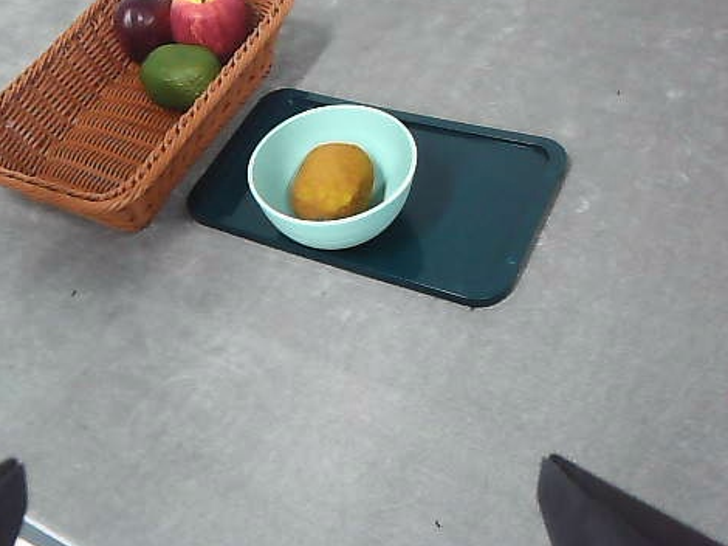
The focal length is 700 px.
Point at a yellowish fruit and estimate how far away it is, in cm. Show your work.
Location: (333, 180)
Edge pixels: (293, 181), (374, 181)
Apparent span = 374 − 293 = 81 px
Real span ≈ 5.8 cm
Depth = focal length × real span ÷ apparent span = 700 × 5.8 ÷ 81 = 50.1 cm
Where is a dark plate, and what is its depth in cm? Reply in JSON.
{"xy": [487, 207], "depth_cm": 51.5}
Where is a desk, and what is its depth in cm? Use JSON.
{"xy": [394, 439], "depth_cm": 42.7}
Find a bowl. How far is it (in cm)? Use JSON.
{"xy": [285, 191], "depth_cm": 52.5}
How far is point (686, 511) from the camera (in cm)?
37.5
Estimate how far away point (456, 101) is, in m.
0.592
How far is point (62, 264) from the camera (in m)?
0.564
